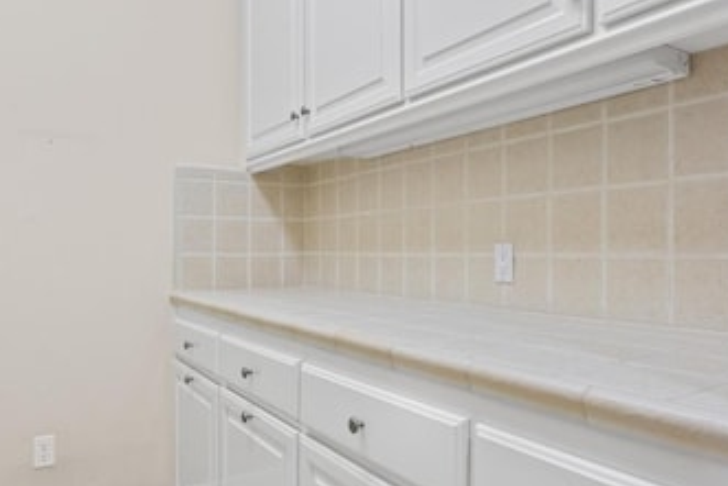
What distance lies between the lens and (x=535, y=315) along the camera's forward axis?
1309 millimetres

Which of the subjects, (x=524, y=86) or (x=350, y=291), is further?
(x=350, y=291)

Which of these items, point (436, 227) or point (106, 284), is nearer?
point (436, 227)

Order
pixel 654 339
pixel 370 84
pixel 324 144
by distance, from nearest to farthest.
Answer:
pixel 654 339 < pixel 370 84 < pixel 324 144

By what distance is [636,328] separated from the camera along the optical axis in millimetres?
1091

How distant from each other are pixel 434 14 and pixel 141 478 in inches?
76.0

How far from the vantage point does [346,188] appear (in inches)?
83.8

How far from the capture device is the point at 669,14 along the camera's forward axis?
2.73 ft

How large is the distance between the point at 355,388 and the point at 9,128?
5.29 feet

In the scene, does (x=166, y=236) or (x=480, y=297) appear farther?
(x=166, y=236)

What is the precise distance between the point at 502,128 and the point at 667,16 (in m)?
0.65

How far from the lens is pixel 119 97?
2.08 meters

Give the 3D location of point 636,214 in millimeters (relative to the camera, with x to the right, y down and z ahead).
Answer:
(575, -59, 1154)

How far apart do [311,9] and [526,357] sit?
1376 millimetres

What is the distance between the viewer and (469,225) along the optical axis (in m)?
1.57

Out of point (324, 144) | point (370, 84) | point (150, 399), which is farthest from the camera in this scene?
point (150, 399)

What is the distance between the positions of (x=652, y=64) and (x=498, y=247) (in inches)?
23.6

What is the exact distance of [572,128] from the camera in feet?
4.24

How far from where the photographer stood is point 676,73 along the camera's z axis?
3.40ft

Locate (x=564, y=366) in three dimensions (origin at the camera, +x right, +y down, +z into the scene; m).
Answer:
(0.28, 0.17, 0.75)

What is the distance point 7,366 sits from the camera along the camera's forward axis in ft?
6.17

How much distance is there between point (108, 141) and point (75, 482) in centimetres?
125

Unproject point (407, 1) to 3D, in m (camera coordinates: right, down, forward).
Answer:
(0.11, -0.58, 1.35)
